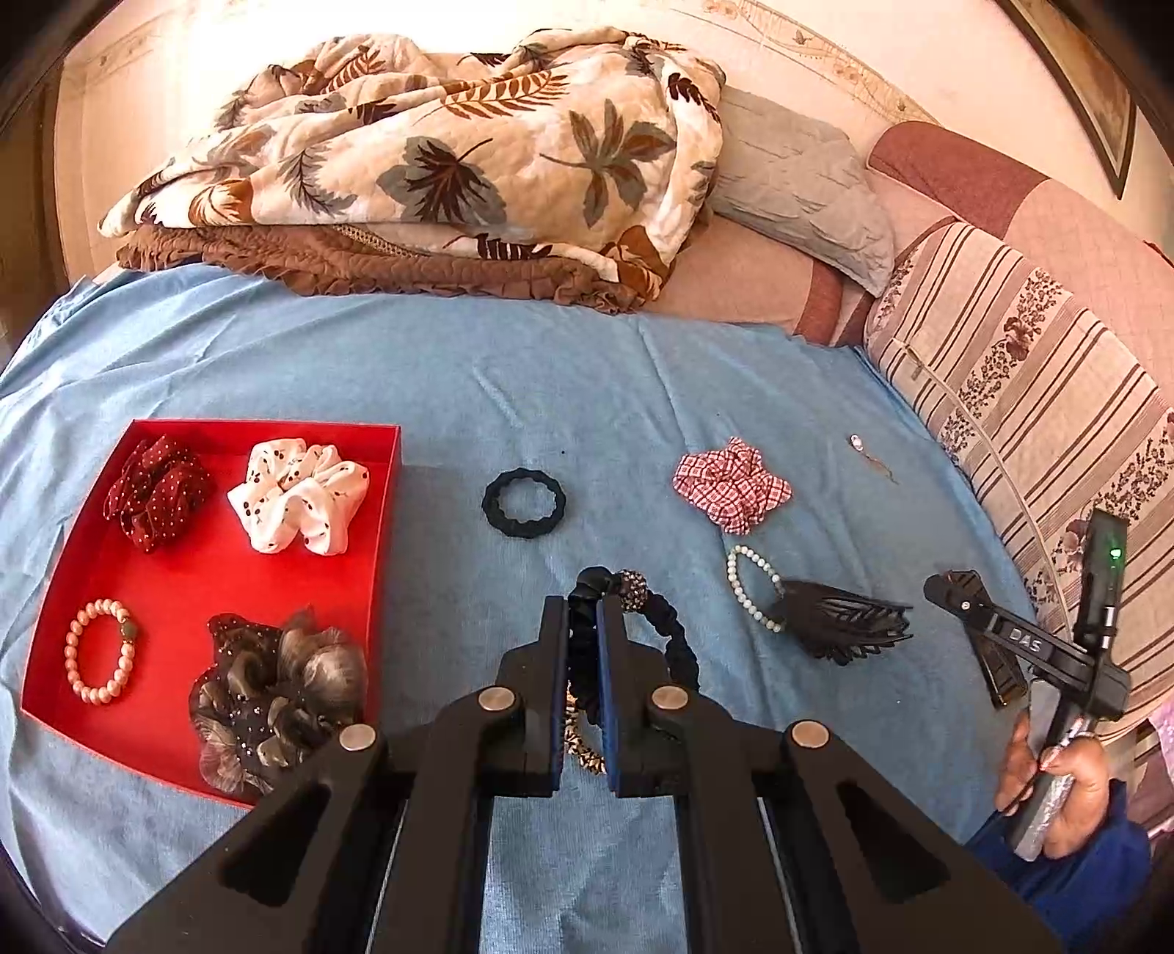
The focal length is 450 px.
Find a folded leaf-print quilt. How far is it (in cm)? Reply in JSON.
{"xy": [440, 161], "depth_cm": 35.8}
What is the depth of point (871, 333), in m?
0.611
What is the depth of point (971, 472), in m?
0.451
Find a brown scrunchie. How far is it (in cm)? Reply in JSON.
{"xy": [279, 697], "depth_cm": 13.6}
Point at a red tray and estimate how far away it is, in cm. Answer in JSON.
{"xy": [385, 506], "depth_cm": 23.6}
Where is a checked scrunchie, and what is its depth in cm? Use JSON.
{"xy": [729, 484], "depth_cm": 32.8}
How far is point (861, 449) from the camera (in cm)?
45.5
